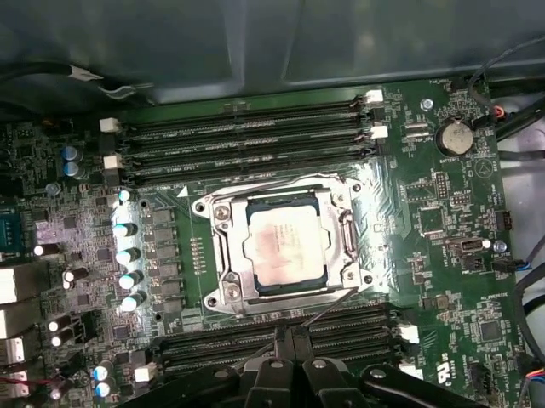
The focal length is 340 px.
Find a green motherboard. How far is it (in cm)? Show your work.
Pixel: (258, 207)
Edge pixels: (51, 281), (508, 239)
Apparent size = √((508 - 51)² + (281 - 239)²) = 459 px
Real size ≈ 28.1 cm
Depth = focal length · real size / apparent size = 340 · 28.1 / 459 = 20.8 cm
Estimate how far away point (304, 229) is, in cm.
19.6
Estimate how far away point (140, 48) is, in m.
0.141
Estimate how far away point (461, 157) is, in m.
0.213
